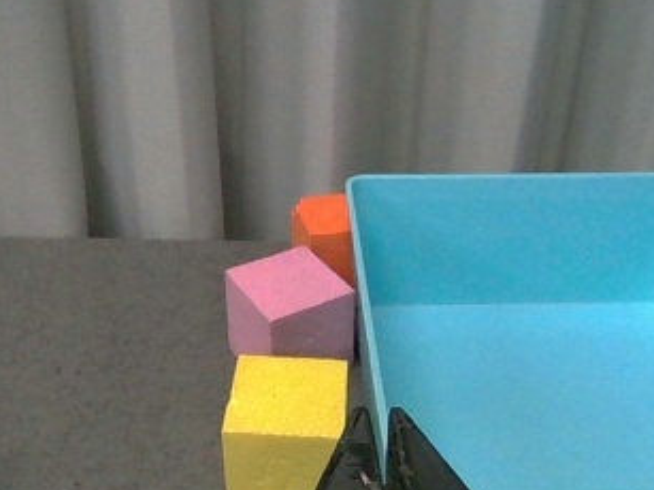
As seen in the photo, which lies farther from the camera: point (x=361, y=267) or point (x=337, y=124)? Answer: Point (x=337, y=124), it's more distant.
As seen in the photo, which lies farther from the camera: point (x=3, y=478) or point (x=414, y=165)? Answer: Point (x=414, y=165), it's more distant.
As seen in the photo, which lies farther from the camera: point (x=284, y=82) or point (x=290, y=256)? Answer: Point (x=284, y=82), it's more distant.
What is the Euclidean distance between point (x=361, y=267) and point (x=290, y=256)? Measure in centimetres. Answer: Straight line: 8.9 centimeters.
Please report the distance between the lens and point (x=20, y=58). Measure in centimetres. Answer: It's 60.3 centimeters away.
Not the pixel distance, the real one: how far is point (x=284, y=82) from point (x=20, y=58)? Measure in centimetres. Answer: The distance is about 19.8 centimeters.
